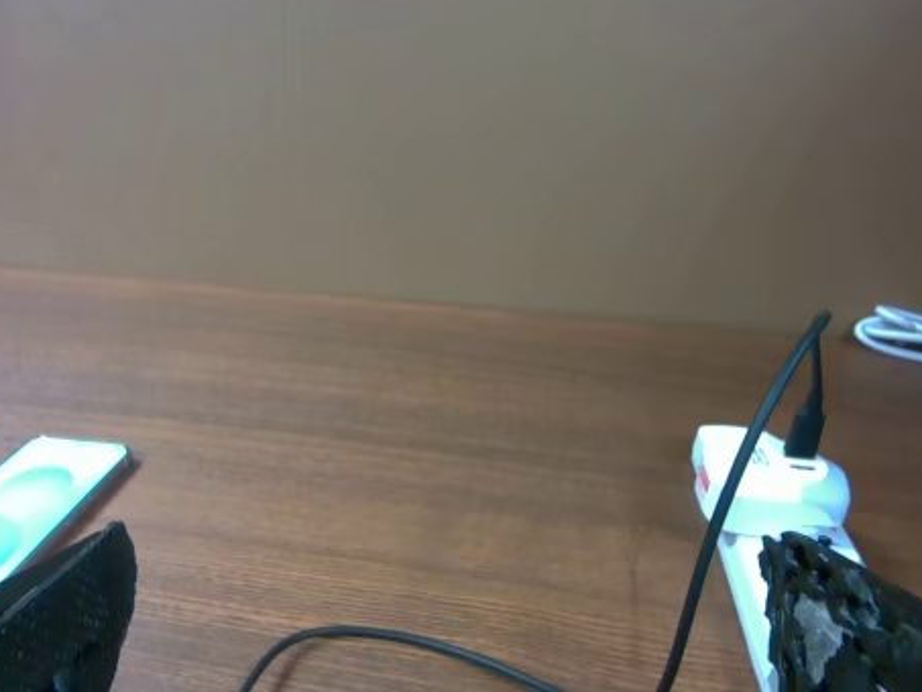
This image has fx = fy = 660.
* **the phone at <15, 509> left or right of hand:** left
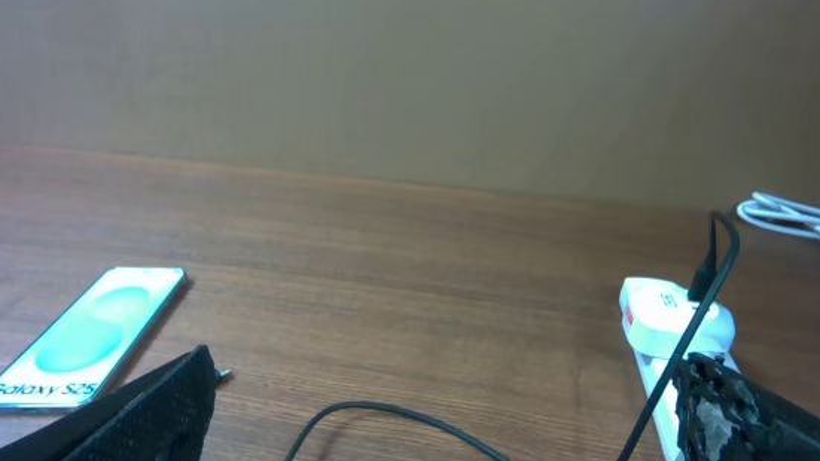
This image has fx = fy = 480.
* **the phone at <67, 366> left or right of hand:** left
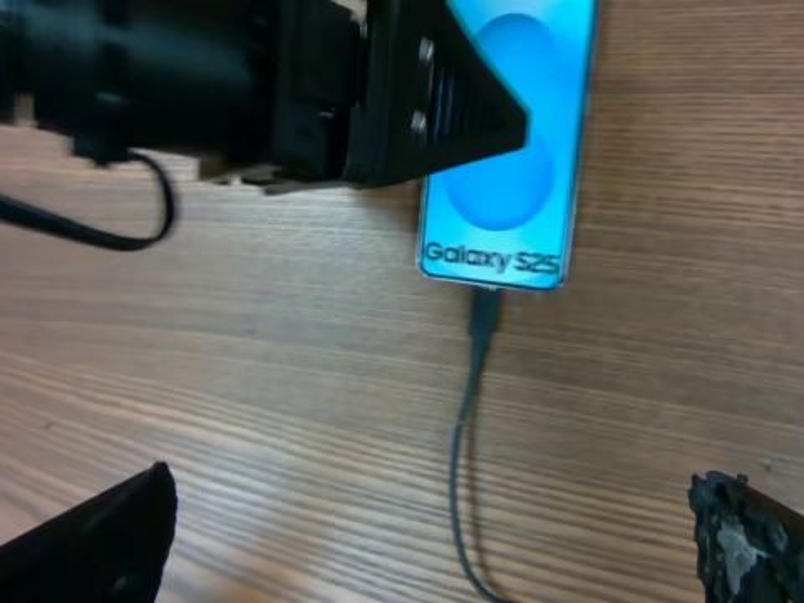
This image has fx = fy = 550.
* **the phone at <499, 201> left or right of hand:** right
